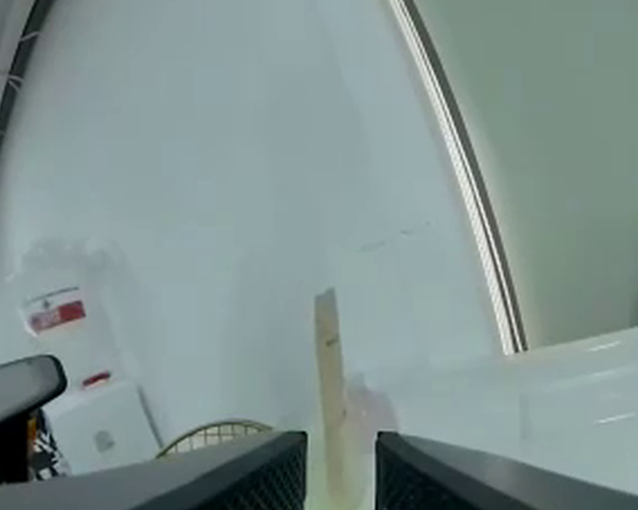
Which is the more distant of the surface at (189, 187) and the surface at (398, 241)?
surface at (189, 187)
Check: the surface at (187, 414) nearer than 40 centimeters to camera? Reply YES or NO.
NO
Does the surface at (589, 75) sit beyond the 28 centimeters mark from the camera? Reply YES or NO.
YES
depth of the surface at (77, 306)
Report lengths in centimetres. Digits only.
91.4
